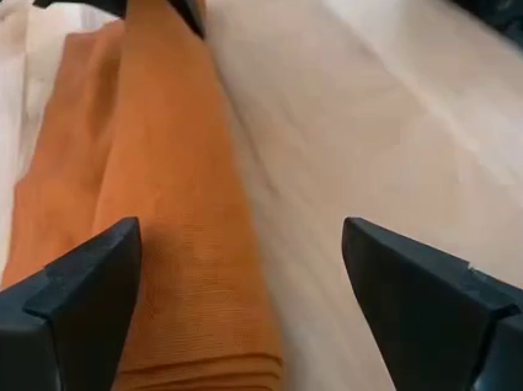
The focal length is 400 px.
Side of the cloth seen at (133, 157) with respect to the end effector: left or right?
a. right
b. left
b. left
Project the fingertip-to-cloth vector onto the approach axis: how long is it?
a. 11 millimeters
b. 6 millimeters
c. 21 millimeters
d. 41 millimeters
d. 41 millimeters
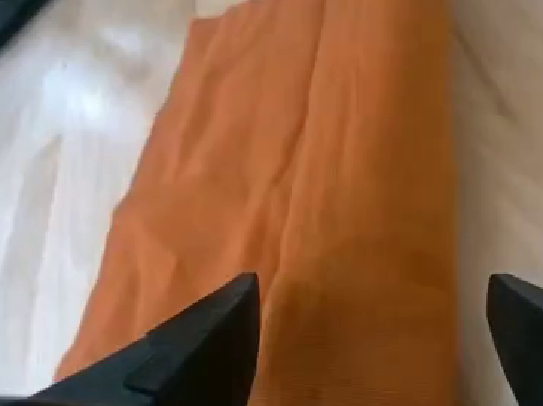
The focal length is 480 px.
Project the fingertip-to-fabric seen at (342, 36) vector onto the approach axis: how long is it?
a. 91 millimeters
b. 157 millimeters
a. 91 millimeters
